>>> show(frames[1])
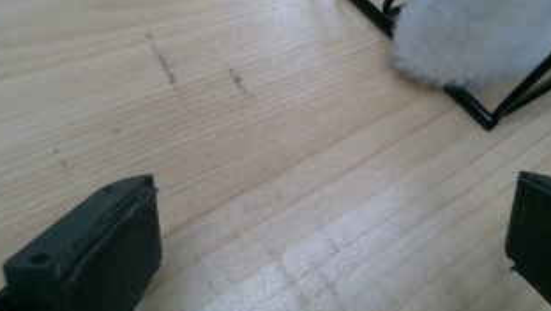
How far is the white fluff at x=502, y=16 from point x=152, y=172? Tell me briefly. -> Best guess: 11.8 cm.
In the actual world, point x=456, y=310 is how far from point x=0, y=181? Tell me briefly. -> Around 13.9 cm, point to point.
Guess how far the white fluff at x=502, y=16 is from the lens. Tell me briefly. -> 11.4 cm, roughly.
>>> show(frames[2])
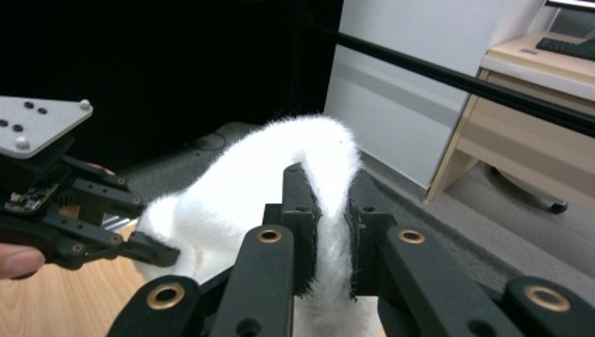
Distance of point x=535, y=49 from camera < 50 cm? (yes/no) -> No.
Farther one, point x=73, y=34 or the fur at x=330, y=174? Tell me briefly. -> Probably point x=73, y=34.
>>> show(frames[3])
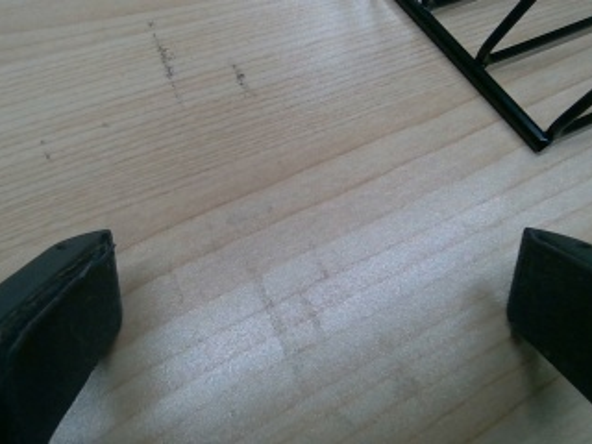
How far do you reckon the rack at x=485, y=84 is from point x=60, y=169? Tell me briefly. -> I get 13.3 cm.
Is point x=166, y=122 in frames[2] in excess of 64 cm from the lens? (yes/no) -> Yes.
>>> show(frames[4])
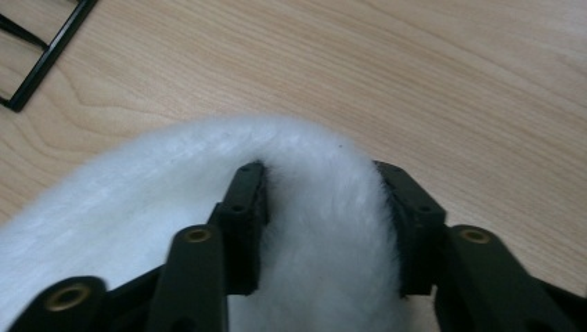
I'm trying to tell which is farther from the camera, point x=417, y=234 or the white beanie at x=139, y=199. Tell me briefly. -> the white beanie at x=139, y=199
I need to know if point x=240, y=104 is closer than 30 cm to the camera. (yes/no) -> Yes.
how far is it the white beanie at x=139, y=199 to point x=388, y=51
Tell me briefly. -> approx 12.1 cm
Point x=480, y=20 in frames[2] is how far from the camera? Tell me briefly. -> Depth: 104.8 cm.
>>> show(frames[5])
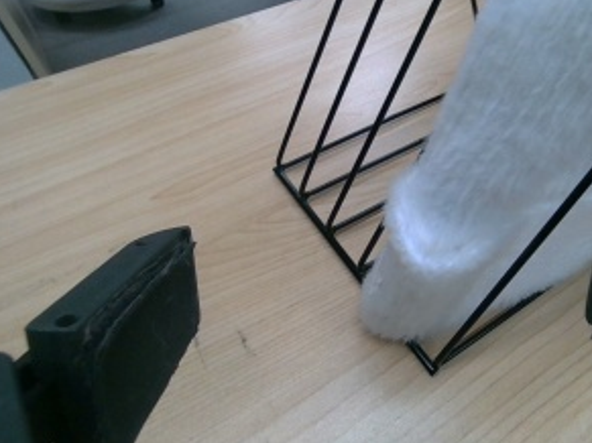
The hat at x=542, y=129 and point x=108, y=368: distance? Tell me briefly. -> I'd say 13.3 cm.
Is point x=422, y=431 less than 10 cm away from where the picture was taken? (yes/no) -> No.
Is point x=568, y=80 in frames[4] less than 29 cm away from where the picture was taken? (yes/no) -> Yes.
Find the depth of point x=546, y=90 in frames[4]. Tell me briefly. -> Maybe 12.5 cm.
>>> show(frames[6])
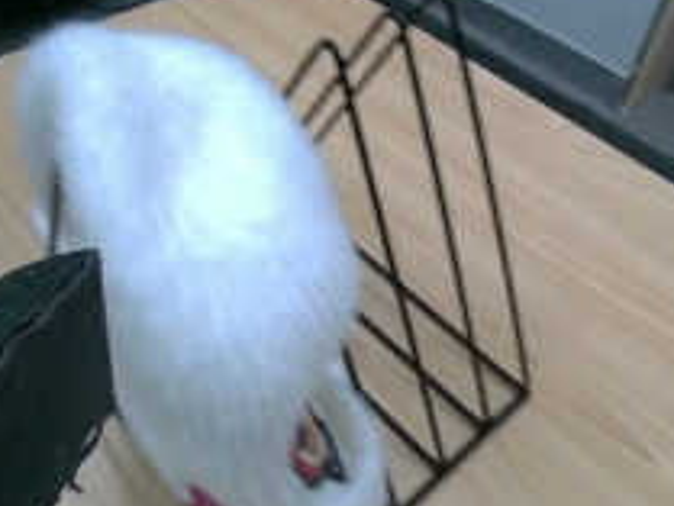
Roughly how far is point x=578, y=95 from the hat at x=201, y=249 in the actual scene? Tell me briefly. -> It comes to 149.4 cm.
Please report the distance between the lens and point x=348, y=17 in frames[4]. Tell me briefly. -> Point x=348, y=17 in frames[4] sits about 14.1 cm away.
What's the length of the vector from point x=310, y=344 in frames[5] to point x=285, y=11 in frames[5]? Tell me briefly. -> Roughly 34.1 cm in a straight line.
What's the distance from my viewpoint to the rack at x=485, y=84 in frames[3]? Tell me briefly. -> It's 13.0 cm away.
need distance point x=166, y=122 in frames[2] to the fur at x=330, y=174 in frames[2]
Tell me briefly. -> Estimated: 159.7 cm.
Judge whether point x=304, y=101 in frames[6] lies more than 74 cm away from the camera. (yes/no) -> No.
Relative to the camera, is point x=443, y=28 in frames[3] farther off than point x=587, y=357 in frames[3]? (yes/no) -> Yes.
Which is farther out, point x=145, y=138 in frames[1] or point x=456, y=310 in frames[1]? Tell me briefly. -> Point x=145, y=138 in frames[1] is the farther one.
